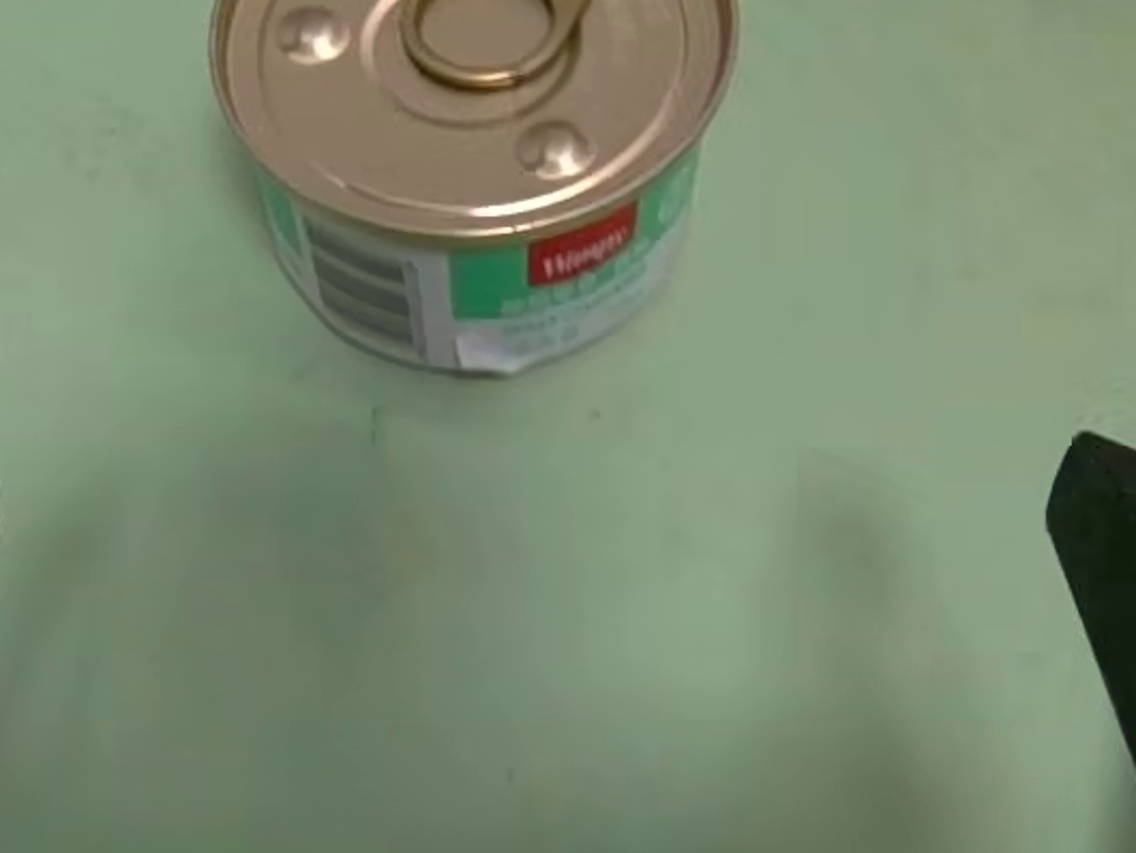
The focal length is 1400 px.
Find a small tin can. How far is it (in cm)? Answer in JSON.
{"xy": [476, 9], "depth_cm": 18.2}
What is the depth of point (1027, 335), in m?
0.20
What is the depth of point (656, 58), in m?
0.17
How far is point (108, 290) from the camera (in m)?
0.21
